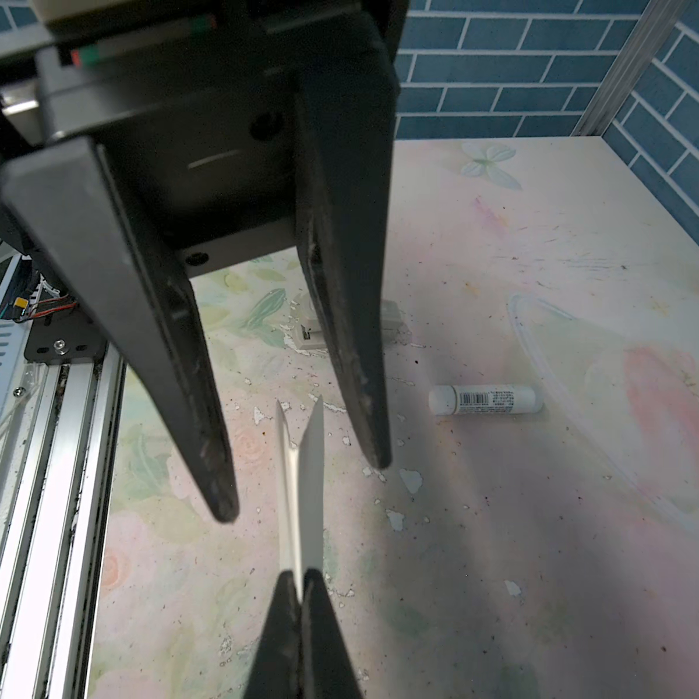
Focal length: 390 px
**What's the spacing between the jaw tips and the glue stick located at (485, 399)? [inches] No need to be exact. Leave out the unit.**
12

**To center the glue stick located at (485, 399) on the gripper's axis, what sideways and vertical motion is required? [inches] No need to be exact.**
right: 7 and down: 4

